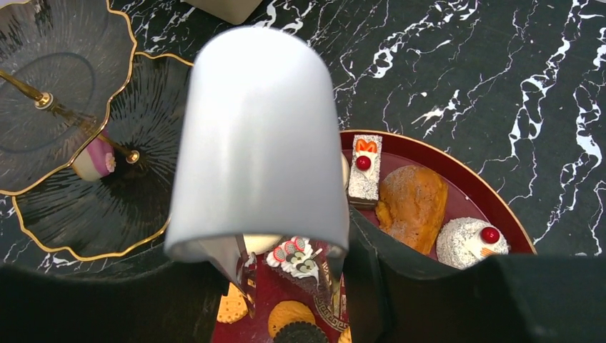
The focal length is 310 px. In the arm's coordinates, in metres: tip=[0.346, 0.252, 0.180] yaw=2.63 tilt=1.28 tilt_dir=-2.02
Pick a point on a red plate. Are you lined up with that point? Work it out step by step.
Red plate: pixel (474, 200)
Going straight down, the gripper lands at: (287, 211)
Offset right in the image ≈ 0.140 m
Offset up in the image ≈ 0.045 m
Image right, in the arm's axes = (cos(yaw), sin(yaw)) = (cos(2.63), sin(2.63)) = (-0.872, 0.490)
Image up, in the arm's axes = (-sin(yaw), cos(yaw)) = (-0.490, -0.872)
Move = offset right * image right + offset up * image up = 0.140 * (-0.872, 0.490) + 0.045 * (-0.490, -0.872) = (-0.144, 0.029) m
Goal = tip + move = (0.346, 0.252) + (-0.144, 0.029) = (0.202, 0.281) m
Distance to move = sqrt((-0.144)^2 + 0.029^2) = 0.147 m
Lined up (within 0.02 m)? 0.147 >= 0.02, so no
